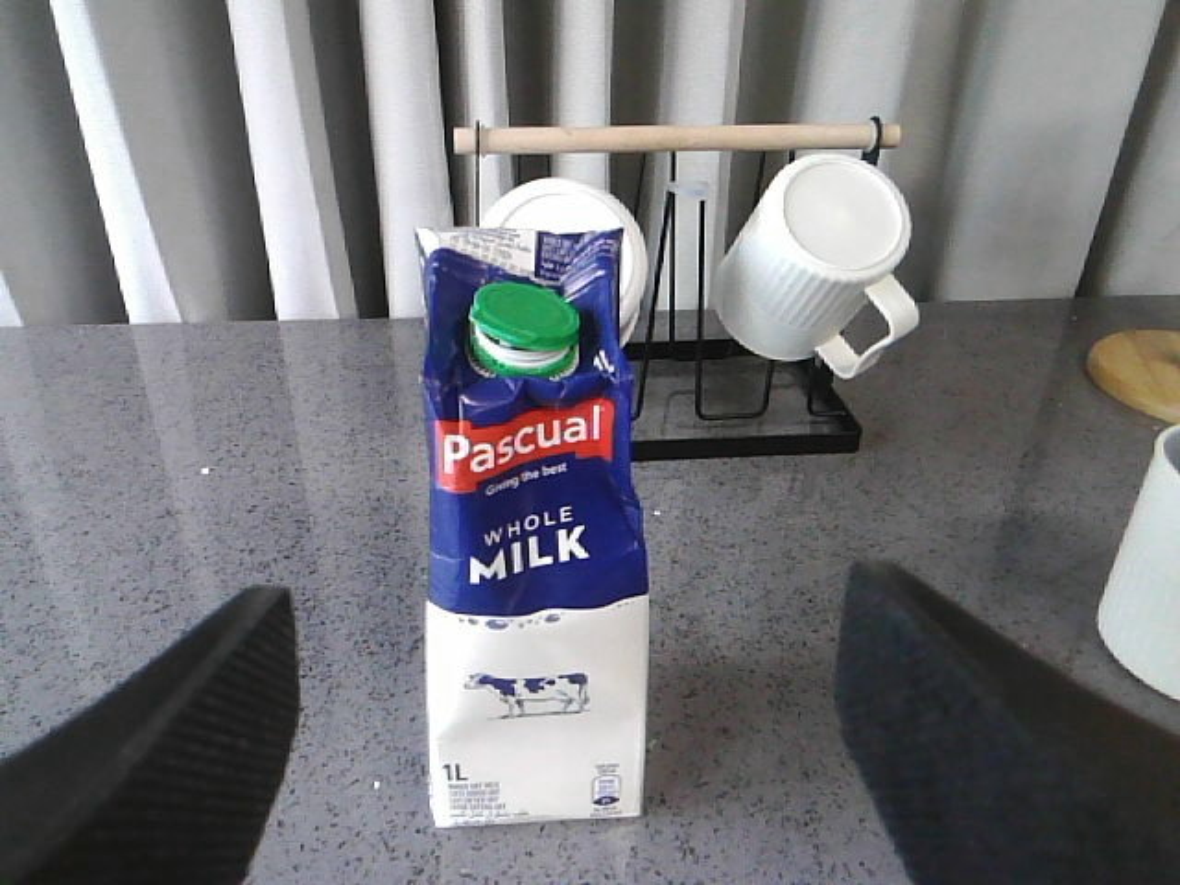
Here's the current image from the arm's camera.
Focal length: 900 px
Tell me if the cup near (821, 244) is wider than 5.9 inches.
(1) No
(2) Yes
(1) No

